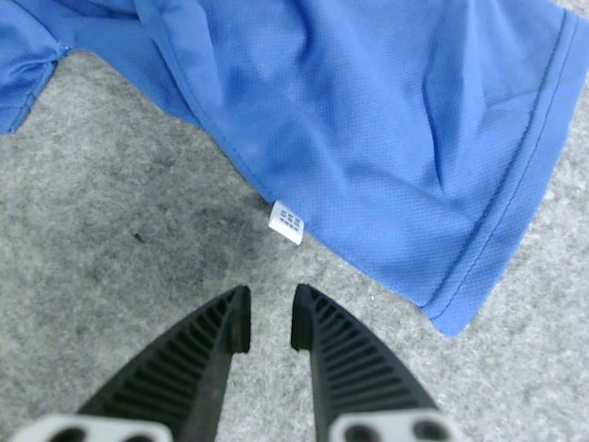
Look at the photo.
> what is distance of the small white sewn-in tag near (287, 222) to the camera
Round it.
7 inches
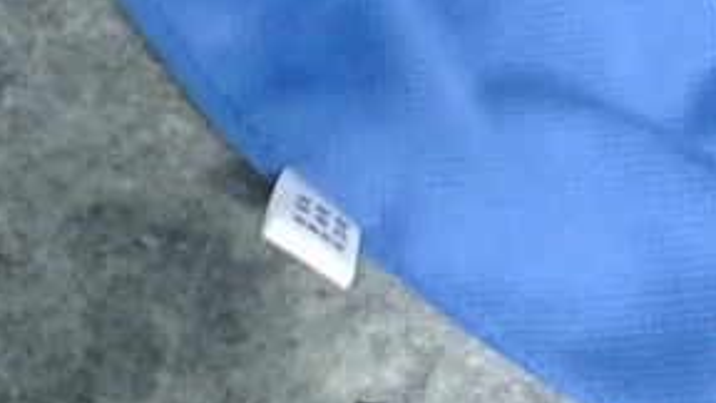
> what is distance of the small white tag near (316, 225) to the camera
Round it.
7 inches
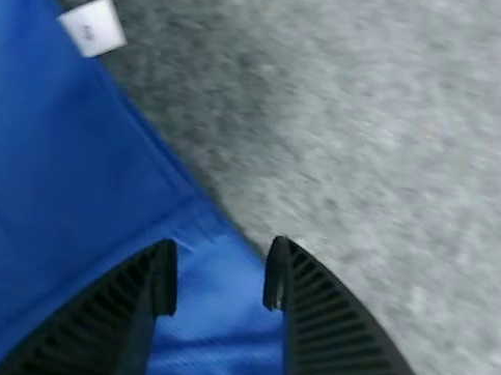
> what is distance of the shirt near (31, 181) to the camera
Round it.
6 inches
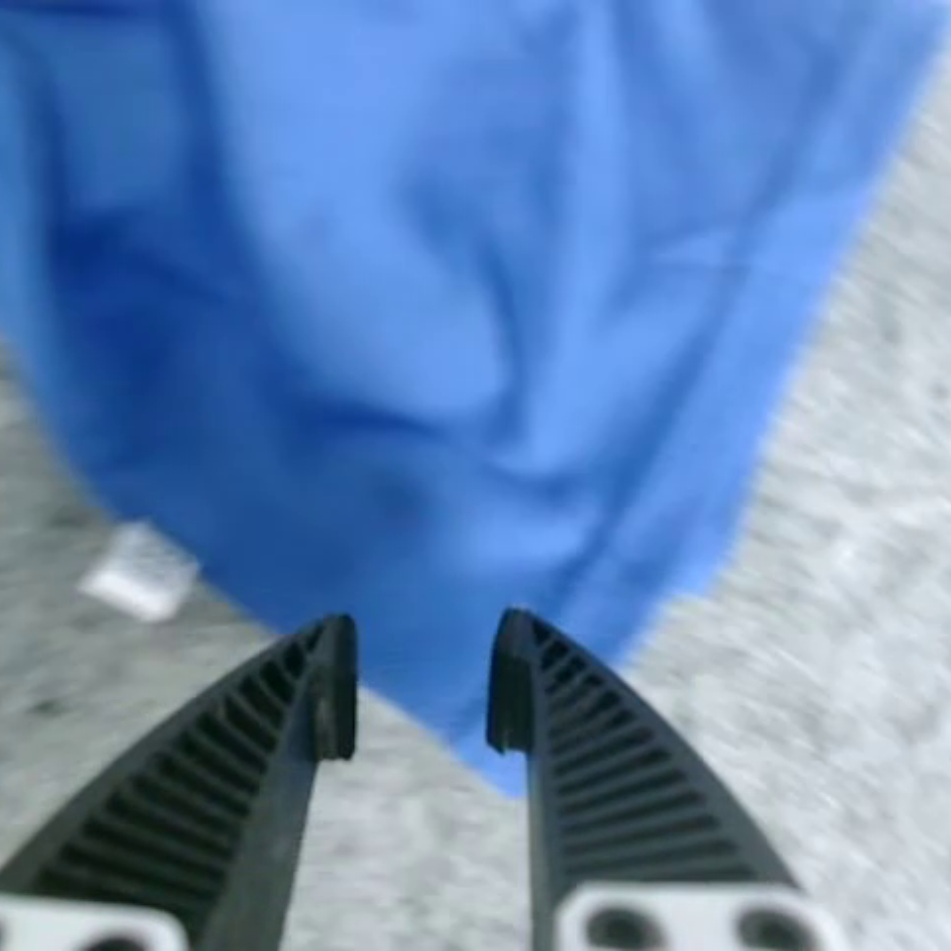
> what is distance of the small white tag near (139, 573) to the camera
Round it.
7 inches
